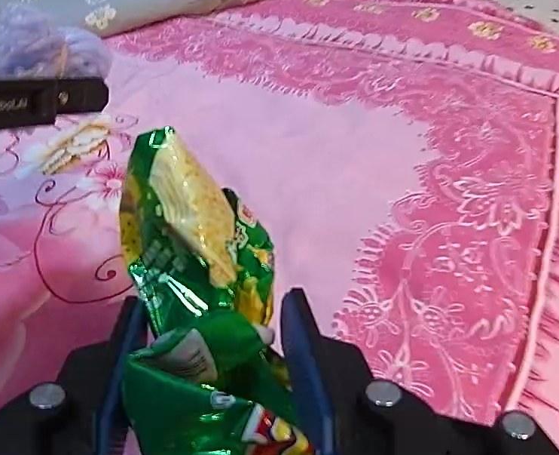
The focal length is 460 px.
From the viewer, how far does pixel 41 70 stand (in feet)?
0.627

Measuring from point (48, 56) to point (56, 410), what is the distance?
7.14 inches

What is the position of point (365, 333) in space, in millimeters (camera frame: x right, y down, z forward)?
(52, 62, 268)

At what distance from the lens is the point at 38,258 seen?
1.028 ft

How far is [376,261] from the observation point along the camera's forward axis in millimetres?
305

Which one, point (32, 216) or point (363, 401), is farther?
point (32, 216)

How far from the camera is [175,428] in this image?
0.085m

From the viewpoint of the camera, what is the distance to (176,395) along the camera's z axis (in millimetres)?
85

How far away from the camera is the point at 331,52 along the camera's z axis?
20.85 inches

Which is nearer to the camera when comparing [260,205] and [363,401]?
[363,401]

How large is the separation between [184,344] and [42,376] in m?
0.206

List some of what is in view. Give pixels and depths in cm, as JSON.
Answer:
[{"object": "crumpled green snack bag", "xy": [212, 327], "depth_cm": 9.2}]

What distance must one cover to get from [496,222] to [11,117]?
12.40 inches

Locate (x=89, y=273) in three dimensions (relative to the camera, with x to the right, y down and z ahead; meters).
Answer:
(-0.133, 0.034, 0.307)

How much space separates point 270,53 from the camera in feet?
1.745

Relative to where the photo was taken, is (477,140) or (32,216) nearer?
(32,216)

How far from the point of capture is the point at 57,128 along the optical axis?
0.437m

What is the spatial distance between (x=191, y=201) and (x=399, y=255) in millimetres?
229
